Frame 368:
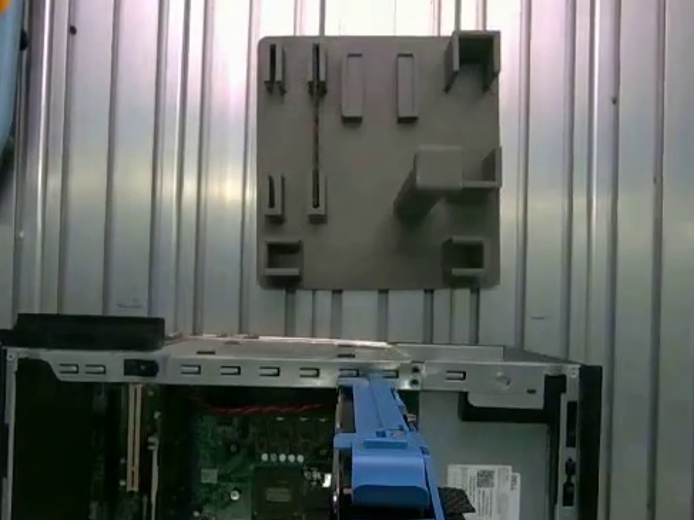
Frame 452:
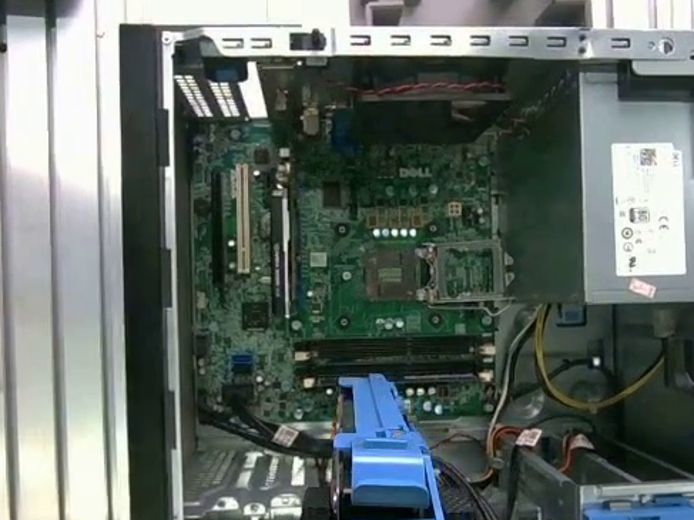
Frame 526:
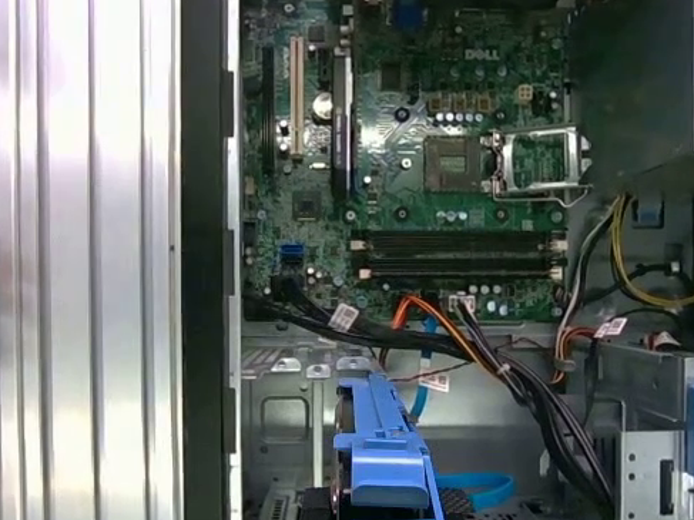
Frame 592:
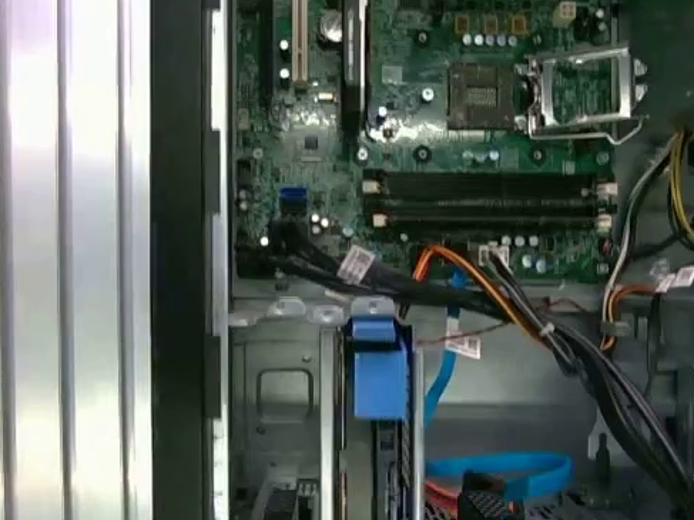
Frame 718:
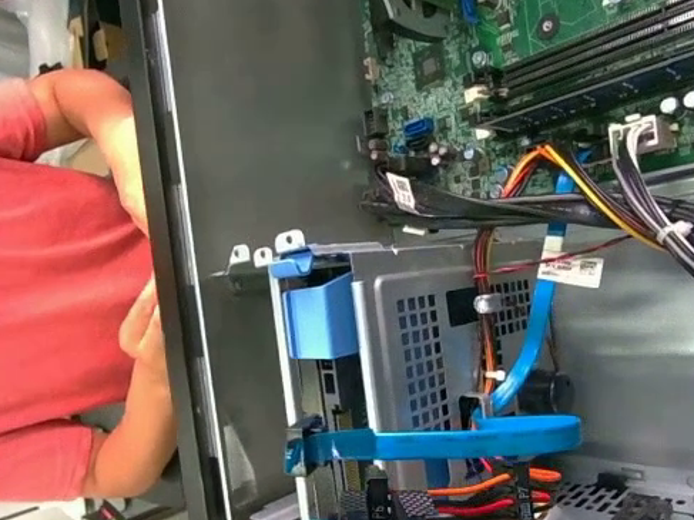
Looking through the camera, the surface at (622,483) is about 275 mm away.
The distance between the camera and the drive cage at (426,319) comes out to 229 mm.
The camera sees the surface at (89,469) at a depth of 691 mm.
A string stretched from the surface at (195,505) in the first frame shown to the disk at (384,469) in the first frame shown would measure 384 mm.
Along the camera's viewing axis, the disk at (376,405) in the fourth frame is 219 mm out.
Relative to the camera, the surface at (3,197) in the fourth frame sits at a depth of 377 mm.
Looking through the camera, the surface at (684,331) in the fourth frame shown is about 286 mm away.
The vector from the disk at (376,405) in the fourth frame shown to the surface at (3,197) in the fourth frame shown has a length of 304 mm.
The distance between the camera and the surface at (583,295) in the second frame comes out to 330 mm.
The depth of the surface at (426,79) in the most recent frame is 337 mm.
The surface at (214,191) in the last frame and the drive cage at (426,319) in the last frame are 113 mm apart.
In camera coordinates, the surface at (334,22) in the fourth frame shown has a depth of 362 mm.
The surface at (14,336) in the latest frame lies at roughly 657 mm from the camera.
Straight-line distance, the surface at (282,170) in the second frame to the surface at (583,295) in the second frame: 213 mm.
